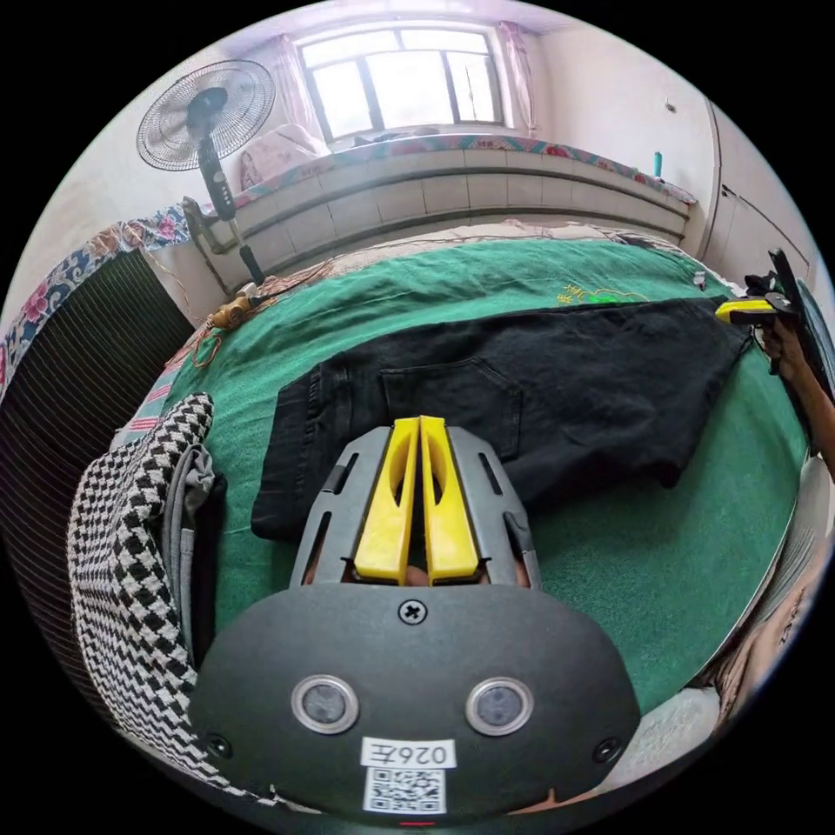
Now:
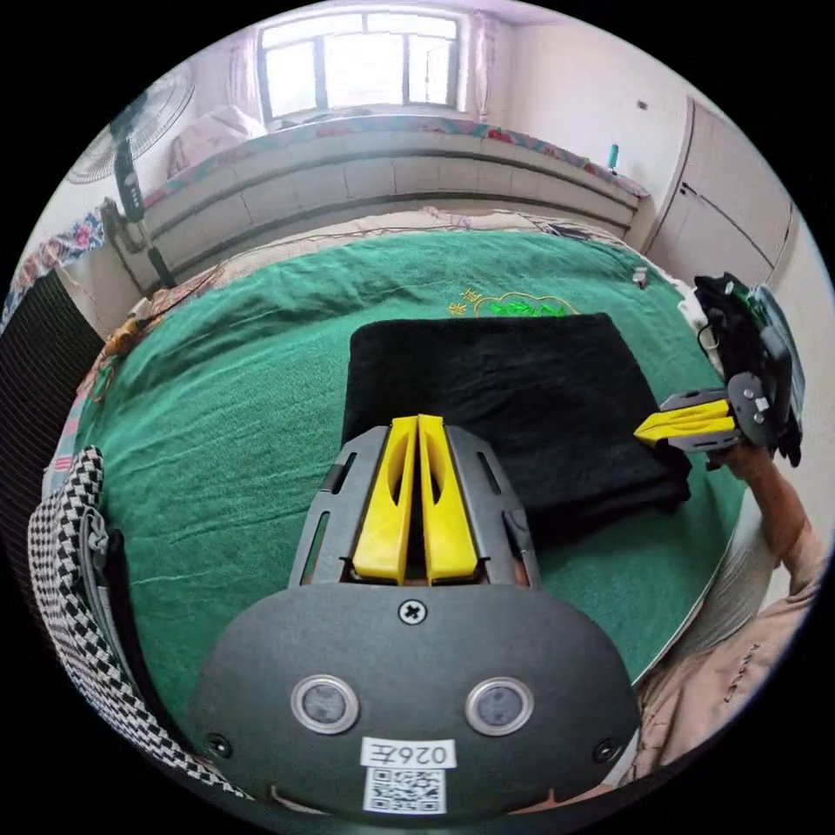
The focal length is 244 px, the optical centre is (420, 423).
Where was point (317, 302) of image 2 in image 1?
[445, 288]
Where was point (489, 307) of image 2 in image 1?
[589, 298]
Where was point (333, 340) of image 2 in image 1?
[466, 318]
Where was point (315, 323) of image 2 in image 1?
[446, 304]
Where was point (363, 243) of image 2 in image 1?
[470, 246]
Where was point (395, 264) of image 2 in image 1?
[506, 262]
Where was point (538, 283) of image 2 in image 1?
[621, 282]
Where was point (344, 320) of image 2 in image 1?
[471, 303]
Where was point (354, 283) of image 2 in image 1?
[475, 275]
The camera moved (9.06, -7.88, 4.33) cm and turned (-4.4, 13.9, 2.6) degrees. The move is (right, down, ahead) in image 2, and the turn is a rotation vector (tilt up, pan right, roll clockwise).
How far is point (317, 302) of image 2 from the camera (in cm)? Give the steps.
In image 1: (445, 288)
Lens distortion: too large to triangulate
Depth by eye: about 30.5 cm
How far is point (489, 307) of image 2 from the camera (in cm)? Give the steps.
In image 1: (589, 298)
Lens distortion: too large to triangulate
Depth by eye: about 31.3 cm
